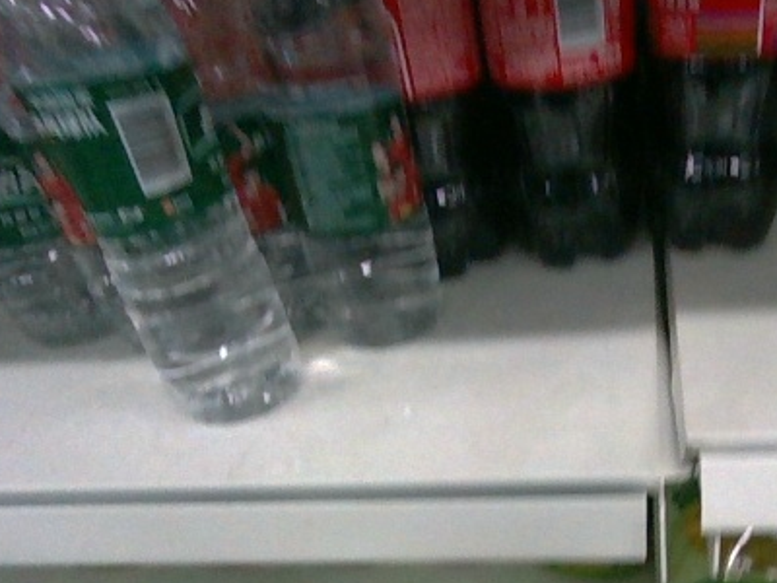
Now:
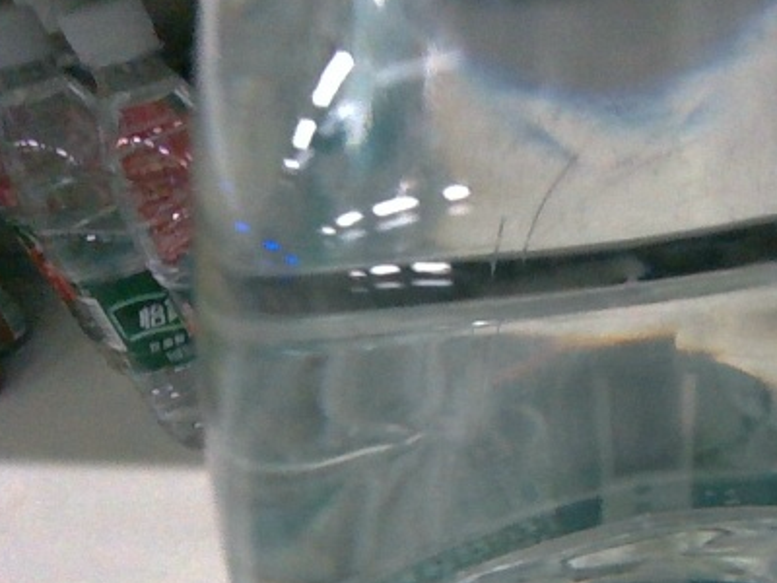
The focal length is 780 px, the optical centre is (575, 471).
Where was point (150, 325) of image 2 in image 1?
[0, 193]
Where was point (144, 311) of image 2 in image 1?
out of view
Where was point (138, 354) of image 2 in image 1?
out of view
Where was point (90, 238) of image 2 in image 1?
out of view
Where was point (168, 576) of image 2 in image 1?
[14, 445]
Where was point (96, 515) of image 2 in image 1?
out of view
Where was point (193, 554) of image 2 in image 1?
[44, 427]
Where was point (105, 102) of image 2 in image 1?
out of view
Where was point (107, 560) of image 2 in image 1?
out of view
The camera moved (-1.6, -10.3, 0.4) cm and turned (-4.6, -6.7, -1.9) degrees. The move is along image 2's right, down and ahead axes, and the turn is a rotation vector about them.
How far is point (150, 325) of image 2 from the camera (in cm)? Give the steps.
Same point in image 1: (0, 193)
Lens distortion: small
With the camera's turn undone = (0, 193) rotated by (4.6, 6.7, 1.9) degrees = (125, 127)
Parallax in y = 127 - 325 = -198 px
Pixels from centre = 127 - 471 = -344 px
Depth = (focal length * move down - pixels from centre * move ahead) / parallax = (780 * (-10.3) - (-344) * 0.4) / (-198) = (-8034 - (-137.6)) / (-198) = -7896.4 / (-198) = 39.9 cm
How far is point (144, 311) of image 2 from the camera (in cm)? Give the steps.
Same point in image 1: out of view, so can't triangulate
Depth ≈ 39.1 cm
